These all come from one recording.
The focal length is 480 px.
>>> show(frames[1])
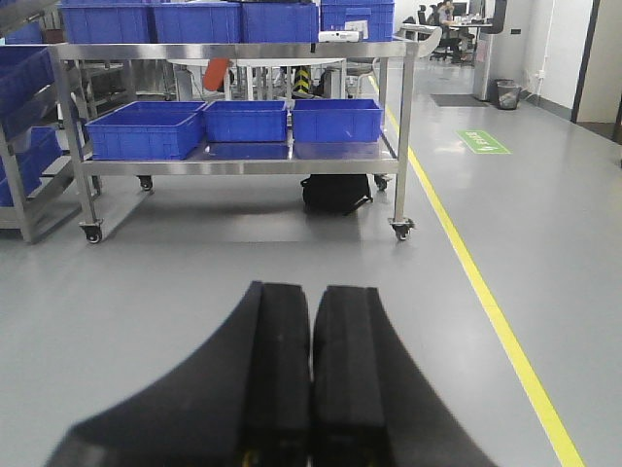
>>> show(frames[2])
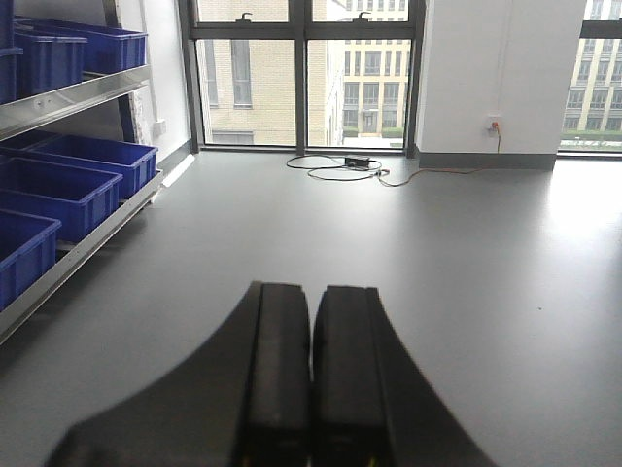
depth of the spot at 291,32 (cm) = 339
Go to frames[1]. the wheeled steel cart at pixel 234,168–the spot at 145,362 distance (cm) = 93
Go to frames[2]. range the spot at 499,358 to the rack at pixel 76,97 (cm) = 168
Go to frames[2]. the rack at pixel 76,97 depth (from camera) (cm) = 175
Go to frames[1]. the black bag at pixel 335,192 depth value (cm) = 248
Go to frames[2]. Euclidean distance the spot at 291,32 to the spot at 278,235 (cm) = 177
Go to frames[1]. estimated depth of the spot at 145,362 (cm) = 147
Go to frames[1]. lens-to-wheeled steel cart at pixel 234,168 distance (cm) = 211
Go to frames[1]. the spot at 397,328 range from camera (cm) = 161
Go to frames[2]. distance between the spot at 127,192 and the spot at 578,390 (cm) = 182
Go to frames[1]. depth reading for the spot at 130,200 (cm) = 276
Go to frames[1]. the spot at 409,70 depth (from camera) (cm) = 197
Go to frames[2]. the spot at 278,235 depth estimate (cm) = 228
